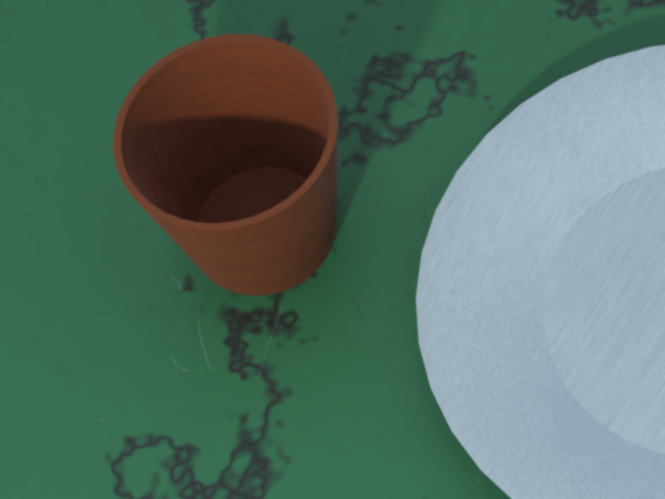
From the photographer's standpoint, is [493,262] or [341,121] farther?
[341,121]

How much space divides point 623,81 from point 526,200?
0.207 feet

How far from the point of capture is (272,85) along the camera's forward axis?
2.741ft

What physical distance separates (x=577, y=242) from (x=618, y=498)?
0.110 m

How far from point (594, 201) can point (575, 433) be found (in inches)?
3.92

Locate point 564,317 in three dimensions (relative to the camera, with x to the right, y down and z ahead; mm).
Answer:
(88, 26, 825)

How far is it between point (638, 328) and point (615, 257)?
0.031 m

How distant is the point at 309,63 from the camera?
810 millimetres

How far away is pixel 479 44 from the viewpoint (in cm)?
89.4

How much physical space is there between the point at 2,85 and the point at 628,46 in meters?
0.264

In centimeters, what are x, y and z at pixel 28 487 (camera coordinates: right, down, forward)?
(-11.6, 9.1, 83.1)

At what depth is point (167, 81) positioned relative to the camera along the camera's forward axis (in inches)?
32.52

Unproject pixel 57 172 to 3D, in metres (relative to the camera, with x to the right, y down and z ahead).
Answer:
(-0.113, -0.032, 0.897)

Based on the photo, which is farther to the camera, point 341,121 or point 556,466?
point 341,121

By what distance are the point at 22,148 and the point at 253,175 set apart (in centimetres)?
10.2

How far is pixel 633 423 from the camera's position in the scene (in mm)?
800

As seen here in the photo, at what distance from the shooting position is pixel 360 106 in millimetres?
889

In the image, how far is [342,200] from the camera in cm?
86.9

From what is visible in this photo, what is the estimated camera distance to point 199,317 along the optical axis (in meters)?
0.855

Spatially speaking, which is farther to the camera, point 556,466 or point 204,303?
point 204,303

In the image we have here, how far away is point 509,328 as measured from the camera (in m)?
0.821
